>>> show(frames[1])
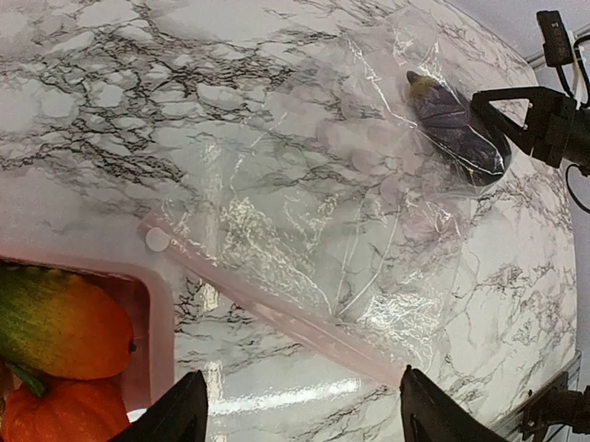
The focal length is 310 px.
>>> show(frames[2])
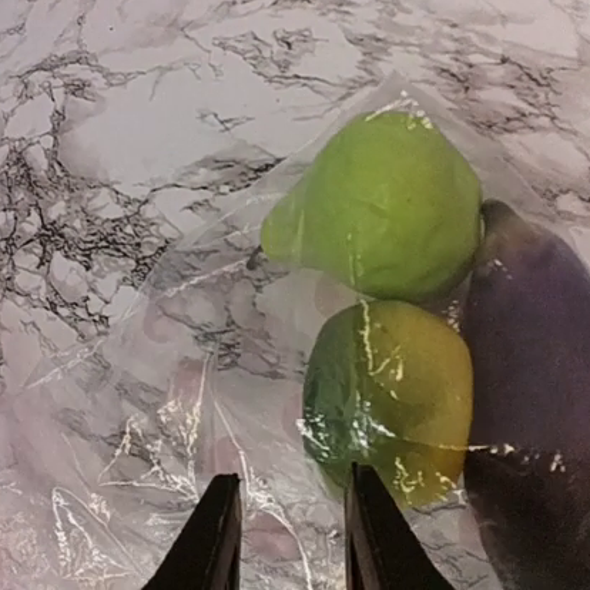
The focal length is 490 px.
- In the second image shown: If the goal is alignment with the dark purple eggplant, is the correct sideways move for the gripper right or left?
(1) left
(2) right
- 2
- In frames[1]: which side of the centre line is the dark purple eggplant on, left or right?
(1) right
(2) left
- 1
